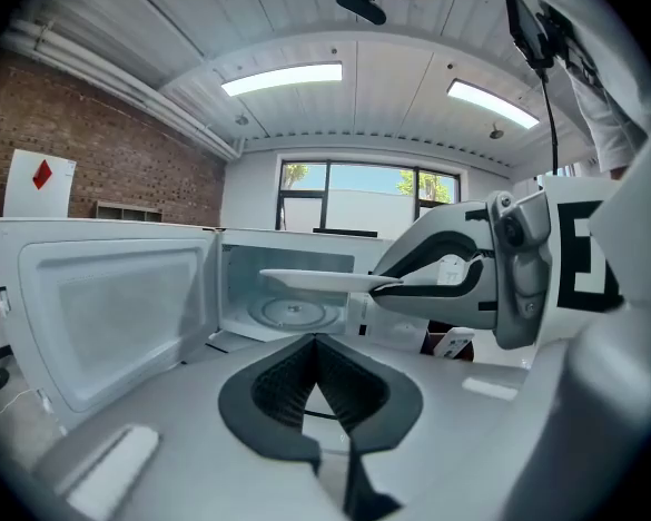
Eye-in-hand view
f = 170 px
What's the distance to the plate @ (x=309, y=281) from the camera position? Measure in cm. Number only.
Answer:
11.9
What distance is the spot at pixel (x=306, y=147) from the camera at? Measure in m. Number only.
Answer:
2.530
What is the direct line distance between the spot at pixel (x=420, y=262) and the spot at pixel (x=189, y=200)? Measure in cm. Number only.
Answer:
300.4
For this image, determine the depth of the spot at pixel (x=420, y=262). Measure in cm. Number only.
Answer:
13.7
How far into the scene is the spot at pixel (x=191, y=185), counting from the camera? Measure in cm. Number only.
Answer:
200.8
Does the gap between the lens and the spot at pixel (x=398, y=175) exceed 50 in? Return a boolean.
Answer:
True
